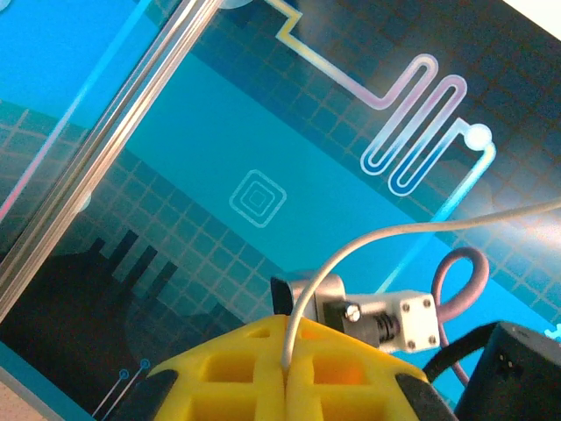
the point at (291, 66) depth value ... 53 cm.
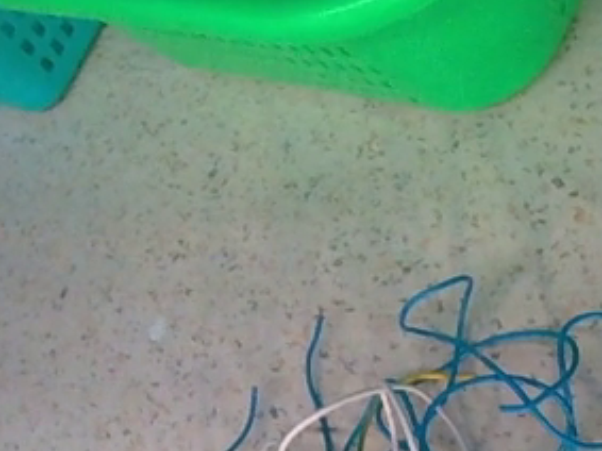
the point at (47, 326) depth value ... 38 cm.
